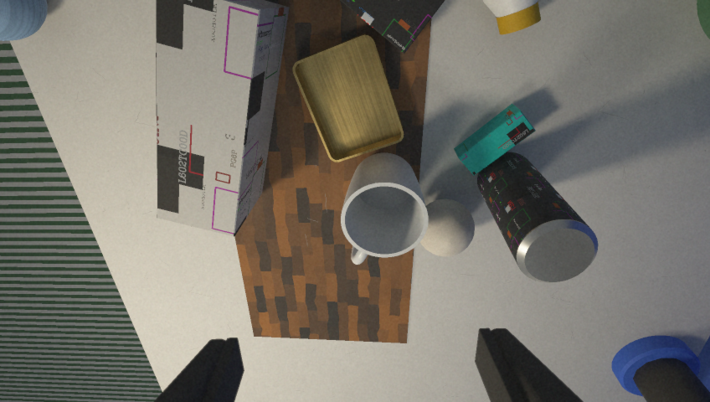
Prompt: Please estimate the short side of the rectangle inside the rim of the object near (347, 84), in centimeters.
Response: 7

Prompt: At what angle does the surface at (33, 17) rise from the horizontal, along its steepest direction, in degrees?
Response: 89

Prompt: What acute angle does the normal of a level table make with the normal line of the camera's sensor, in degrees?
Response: 28

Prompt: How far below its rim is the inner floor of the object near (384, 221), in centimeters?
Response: 7

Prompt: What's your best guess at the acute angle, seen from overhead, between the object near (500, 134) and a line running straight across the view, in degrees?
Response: 43

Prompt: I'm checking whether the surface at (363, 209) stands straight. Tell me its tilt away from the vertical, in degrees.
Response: 5

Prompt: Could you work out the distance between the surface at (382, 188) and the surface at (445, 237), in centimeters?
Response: 8

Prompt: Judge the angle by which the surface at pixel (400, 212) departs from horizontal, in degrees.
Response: 85

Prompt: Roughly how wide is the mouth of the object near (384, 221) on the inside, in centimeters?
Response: 7

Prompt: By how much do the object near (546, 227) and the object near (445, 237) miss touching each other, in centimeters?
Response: 2

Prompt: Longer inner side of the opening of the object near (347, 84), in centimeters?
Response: 9

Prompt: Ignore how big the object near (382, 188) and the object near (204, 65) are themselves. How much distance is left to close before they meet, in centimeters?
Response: 8

